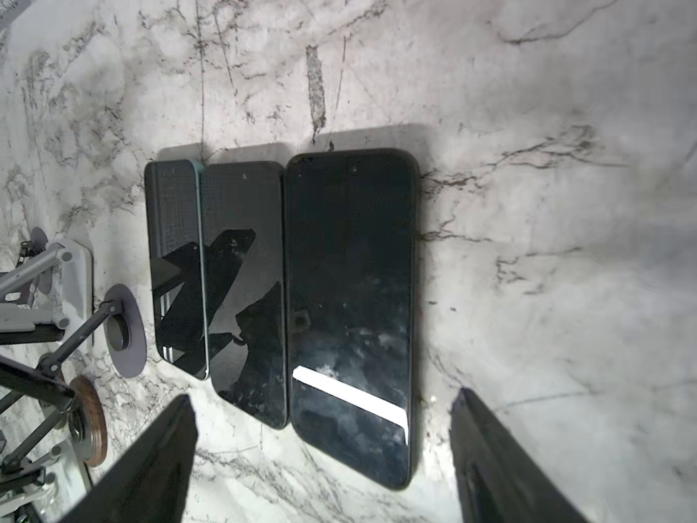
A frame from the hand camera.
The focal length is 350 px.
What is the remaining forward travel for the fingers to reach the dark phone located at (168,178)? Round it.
17 cm forward.
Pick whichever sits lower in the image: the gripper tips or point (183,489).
In the image, point (183,489) appears lower than the gripper tips.
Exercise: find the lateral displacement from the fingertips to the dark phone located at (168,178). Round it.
From here, 10 cm to the left.
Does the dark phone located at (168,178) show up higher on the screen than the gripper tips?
Yes.
